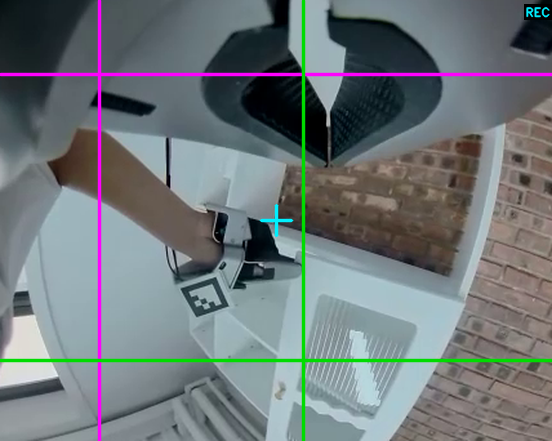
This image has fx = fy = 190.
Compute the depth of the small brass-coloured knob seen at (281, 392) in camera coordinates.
Around 37.2 centimetres
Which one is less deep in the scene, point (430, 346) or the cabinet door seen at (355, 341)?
Point (430, 346)
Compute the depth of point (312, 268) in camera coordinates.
Around 33.9 centimetres
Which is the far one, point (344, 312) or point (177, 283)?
Point (344, 312)
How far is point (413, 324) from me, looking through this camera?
Around 23.7 centimetres
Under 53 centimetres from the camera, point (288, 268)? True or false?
True
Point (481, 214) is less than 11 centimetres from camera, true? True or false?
False
